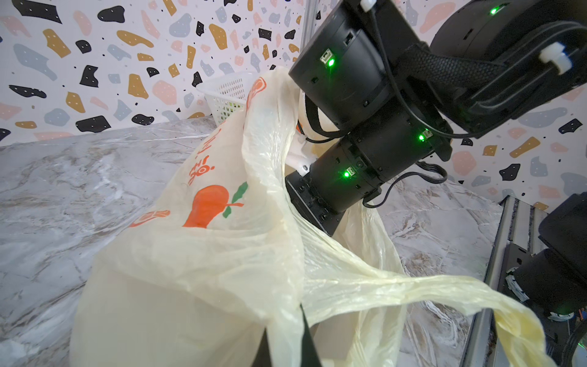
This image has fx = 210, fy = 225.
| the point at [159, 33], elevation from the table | 177 millimetres |
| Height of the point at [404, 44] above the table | 248 millimetres |
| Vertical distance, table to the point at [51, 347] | 0 millimetres |
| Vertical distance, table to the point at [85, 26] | 178 millimetres |
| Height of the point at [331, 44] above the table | 242 millimetres |
